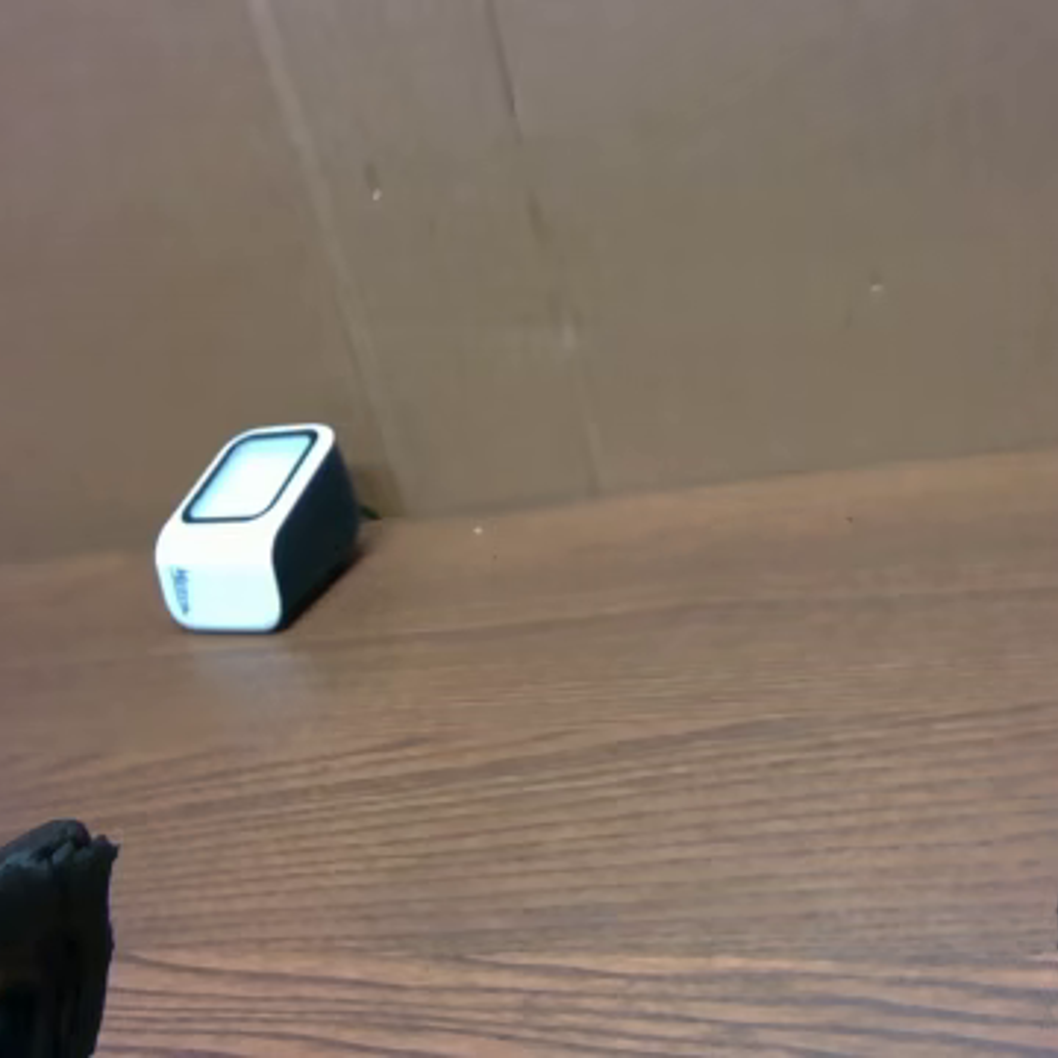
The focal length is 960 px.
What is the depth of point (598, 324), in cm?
61.2
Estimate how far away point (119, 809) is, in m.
0.44
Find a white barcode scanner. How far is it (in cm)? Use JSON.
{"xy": [254, 548], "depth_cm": 55.2}
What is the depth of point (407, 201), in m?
0.60
